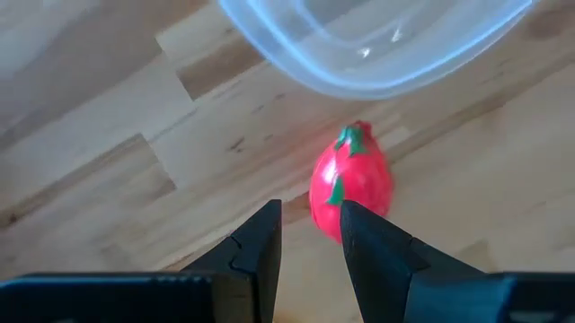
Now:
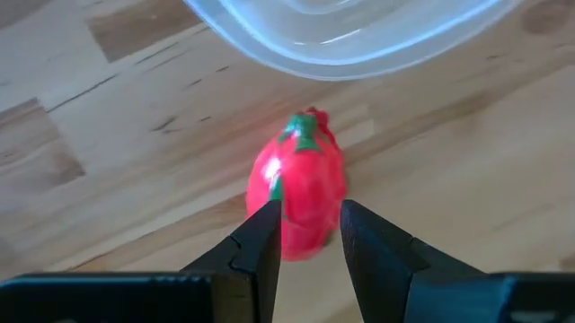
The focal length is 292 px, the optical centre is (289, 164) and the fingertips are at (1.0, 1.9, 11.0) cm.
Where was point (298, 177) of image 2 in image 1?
[354, 176]
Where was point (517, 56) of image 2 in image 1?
[524, 60]
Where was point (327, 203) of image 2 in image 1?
[378, 196]
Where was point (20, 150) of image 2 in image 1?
[127, 175]
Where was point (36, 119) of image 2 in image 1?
[140, 150]
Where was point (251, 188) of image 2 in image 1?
[312, 189]
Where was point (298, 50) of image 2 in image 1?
[343, 77]
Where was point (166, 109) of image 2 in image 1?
[237, 132]
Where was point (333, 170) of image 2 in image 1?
[380, 169]
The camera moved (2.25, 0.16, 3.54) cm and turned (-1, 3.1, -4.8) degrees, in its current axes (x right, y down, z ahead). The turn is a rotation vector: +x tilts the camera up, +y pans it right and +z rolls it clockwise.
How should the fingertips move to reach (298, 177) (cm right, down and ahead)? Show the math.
Same point in image 1: (354, 176)
Lens distortion: small
Without the rotation = (354, 176) rotated by (1, -3.1, 4.8) degrees = (337, 175)
Disparity in x = 337 - 298 = 39 px
Pixels from centre = 337 - 289 = 48 px
Depth = (focal length × move right - pixels from centre × move ahead) / disparity = (292 × 2.25 - 48 × 3.54) / 39 = (657 - 169.92) / 39 = 487.08 / 39 = 12.5 cm
Right of the camera = (x - centre x) × depth / focal length = (298 - 289) × 12.5 / 292 = 0.4 cm
Down from the camera = (y - centre y) × depth / focal length = (177 - 164) × 12.5 / 292 = 0.6 cm
From the fingertips = (right, down, depth) - fingertips = (0.4, 0.6, 12.5) - (1.0, 1.9, 11.0) = (-0.6, -1.3, 1.5) cm
Would closing now pinch that exact spot? no
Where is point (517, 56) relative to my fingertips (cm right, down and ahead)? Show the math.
Same point in image 1: (524, 60)
Lens distortion: small
Without the rotation = (524, 60) rotated by (1, -3.1, 4.8) degrees = (508, 77)
Disparity in y = 77 - 56 = 21 px
Pixels from centre = 77 - 164 = -87 px
Depth = (focal length × move down - pixels from centre × move ahead) / disparity = (292 × 0.16 - (-87) × 3.54) / 21 = (46.72 - (-307.98)) / 21 = 354.7 / 21 = 16.9 cm
Right of the camera ≈ 13.3 cm
Down from the camera ≈ -6.4 cm
From the fingertips = (right, down, depth) - fingertips = (13.3, -6.4, 16.9) - (1.0, 1.9, 11.0) = (12.3, -8.3, 5.9) cm
Would closing now pinch that exact spot? no
